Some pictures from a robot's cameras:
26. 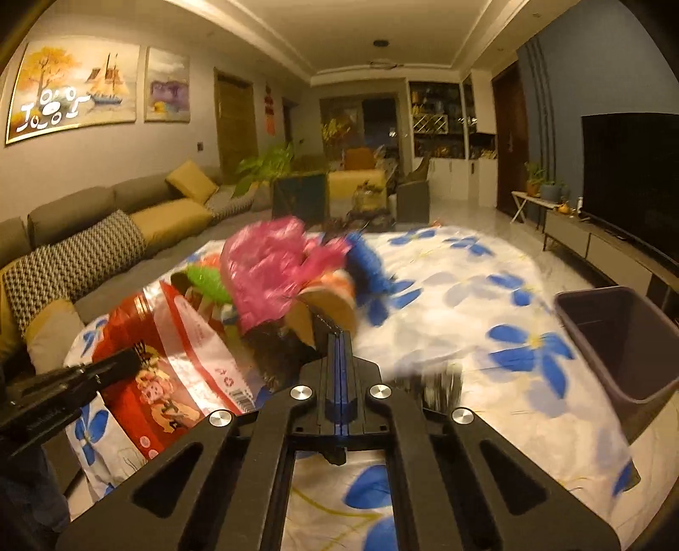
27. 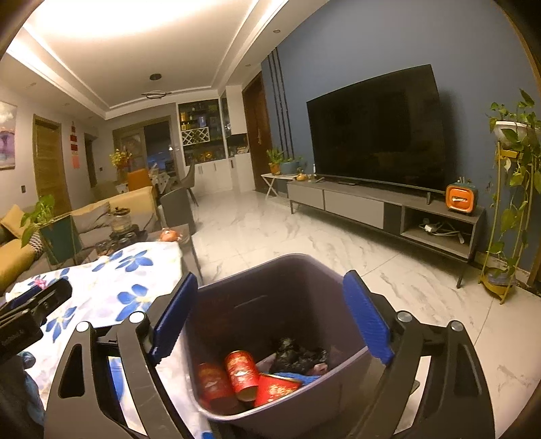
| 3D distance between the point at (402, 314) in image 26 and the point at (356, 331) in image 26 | 2 in |
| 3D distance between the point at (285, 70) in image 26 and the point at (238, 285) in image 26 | 177 in |
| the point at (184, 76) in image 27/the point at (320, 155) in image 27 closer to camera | the point at (320, 155) in image 27 |
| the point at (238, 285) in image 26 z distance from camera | 8 in |
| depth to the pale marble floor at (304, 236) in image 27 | 69 in |
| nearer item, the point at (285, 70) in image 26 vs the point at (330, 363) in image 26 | the point at (330, 363) in image 26 |
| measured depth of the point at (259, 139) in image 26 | 130 in |
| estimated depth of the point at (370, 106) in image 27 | 51 in |
